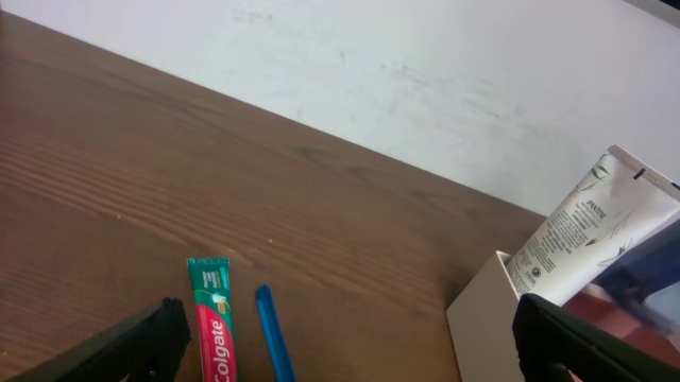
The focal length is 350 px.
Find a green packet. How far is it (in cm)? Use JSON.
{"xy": [208, 270], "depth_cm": 28.3}
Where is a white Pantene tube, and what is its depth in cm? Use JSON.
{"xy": [624, 200], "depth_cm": 24.0}
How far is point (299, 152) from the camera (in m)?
0.524
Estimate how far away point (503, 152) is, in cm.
62.0
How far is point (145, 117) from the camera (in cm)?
44.8
